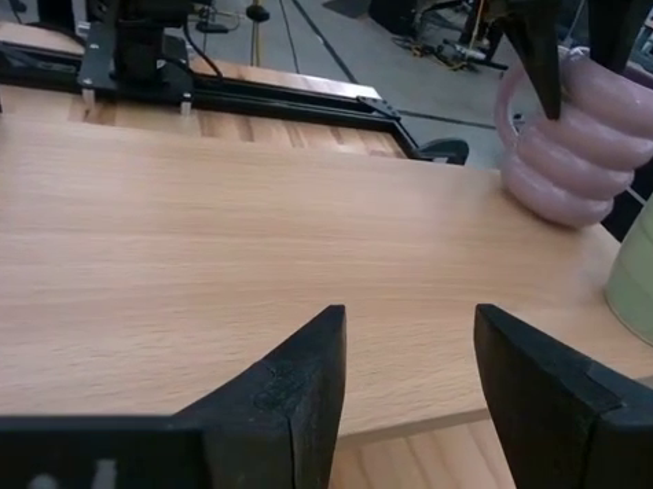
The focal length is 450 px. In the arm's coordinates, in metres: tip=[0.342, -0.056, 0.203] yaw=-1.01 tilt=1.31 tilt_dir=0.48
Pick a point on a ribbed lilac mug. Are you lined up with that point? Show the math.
Ribbed lilac mug: pixel (580, 143)
Where the gripper would land if lowered straight down: (339, 468)
Error right in the picture: about 0.126 m
Error up in the picture: about 0.191 m
Picture right, in the arm's axes = (cos(yaw), sin(yaw)) = (cos(-1.01), sin(-1.01)) = (0.532, -0.847)
Picture up, in the arm's axes = (-sin(yaw), cos(yaw)) = (0.847, 0.532)
Move = error right * picture right + error up * picture up = 0.126 * (0.532, -0.847) + 0.191 * (0.847, 0.532) = (0.229, -0.005) m
New position = tip + move = (0.342, -0.056) + (0.229, -0.005) = (0.571, -0.061) m
Distance to move = sqrt(0.229^2 + (-0.005)^2) = 0.229 m
Lined up (within 0.02 m)? 0.229 >= 0.02, so no
